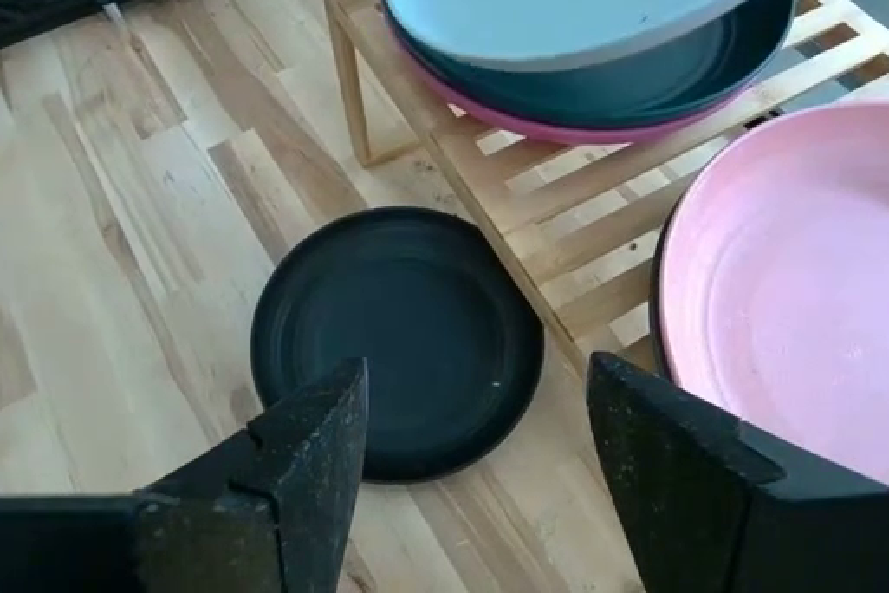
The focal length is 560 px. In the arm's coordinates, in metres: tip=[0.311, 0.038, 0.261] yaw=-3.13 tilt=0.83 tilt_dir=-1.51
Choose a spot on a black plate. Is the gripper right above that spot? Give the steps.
Black plate: pixel (390, 292)
Spot straight below the gripper: (464, 511)
Offset right in the picture ≈ -0.051 m
Offset up in the picture ≈ 0.150 m
Picture right, in the arm's axes = (cos(yaw), sin(yaw)) = (cos(-3.13), sin(-3.13)) = (-1.000, -0.012)
Picture up, in the arm's axes = (-sin(yaw), cos(yaw)) = (0.012, -1.000)
Move = offset right · picture right + offset up · picture up = -0.051 · (-1.000, -0.012) + 0.150 · (0.012, -1.000) = (0.053, -0.149) m
Goal = tip + move = (0.311, 0.038) + (0.053, -0.149) = (0.364, -0.111) m
Distance to move = √(0.053² + (-0.149)²) = 0.158 m
Lined up (within 0.02 m)? 0.158 ≥ 0.02, so no
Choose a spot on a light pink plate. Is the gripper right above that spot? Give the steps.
Light pink plate: pixel (815, 283)
Spot straight below the gripper: (464, 511)
Offset right in the picture ≈ 0.139 m
Offset up in the picture ≈ 0.068 m
Picture right, in the arm's axes = (cos(yaw), sin(yaw)) = (cos(-3.13), sin(-3.13)) = (-1.000, -0.012)
Picture up, in the arm's axes = (-sin(yaw), cos(yaw)) = (0.012, -1.000)
Move = offset right · picture right + offset up · picture up = 0.139 · (-1.000, -0.012) + 0.068 · (0.012, -1.000) = (-0.138, -0.070) m
Goal = tip + move = (0.311, 0.038) + (-0.138, -0.070) = (0.173, -0.032) m
Distance to move = √((-0.138)² + (-0.070)²) = 0.155 m
Lined up (within 0.02 m)? 0.155 ≥ 0.02, so no
